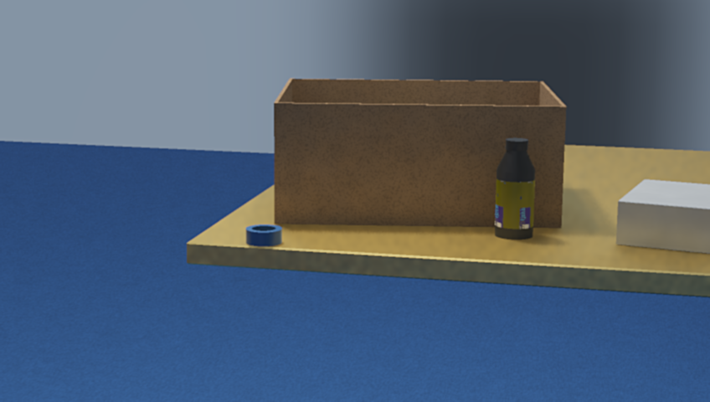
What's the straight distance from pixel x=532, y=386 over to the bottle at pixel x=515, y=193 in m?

It comes to 1.64 m.

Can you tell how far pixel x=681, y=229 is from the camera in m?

I'd say 1.80 m.

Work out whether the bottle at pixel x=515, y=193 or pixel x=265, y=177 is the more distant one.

Pixel x=265, y=177 is more distant.

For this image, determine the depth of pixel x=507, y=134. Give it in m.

Estimated at 1.91 m.

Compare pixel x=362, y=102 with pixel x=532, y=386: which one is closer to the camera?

Pixel x=362, y=102, it seems.

